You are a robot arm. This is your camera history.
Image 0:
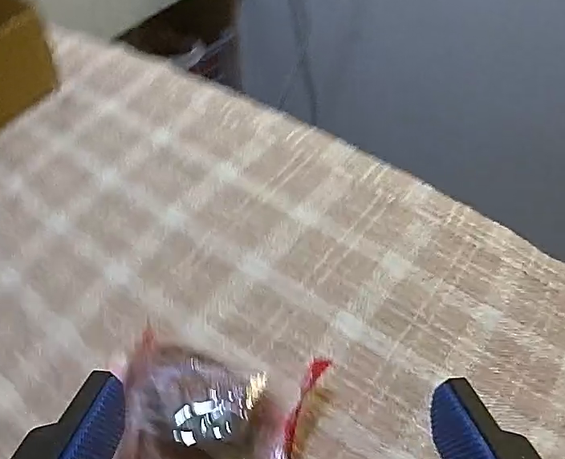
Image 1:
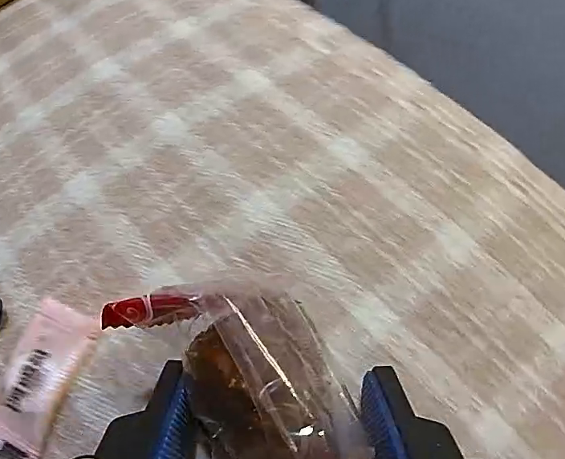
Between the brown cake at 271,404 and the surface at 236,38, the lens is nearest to the brown cake at 271,404.
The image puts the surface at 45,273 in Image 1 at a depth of 5.7 inches.
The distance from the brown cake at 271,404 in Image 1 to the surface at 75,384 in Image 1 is 2.7 inches.
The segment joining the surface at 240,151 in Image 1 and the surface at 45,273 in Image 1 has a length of 3.1 inches.
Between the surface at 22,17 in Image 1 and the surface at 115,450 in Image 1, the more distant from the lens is the surface at 22,17 in Image 1.
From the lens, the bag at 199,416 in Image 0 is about 6.3 inches away.
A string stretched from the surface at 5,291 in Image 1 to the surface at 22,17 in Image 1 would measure 6.4 inches.
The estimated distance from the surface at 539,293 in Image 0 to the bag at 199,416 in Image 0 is 6.3 inches.
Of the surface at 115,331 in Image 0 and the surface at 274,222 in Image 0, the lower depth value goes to the surface at 115,331 in Image 0.
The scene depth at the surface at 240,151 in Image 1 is 6.7 inches.
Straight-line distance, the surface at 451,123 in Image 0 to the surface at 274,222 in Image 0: 20.7 inches.
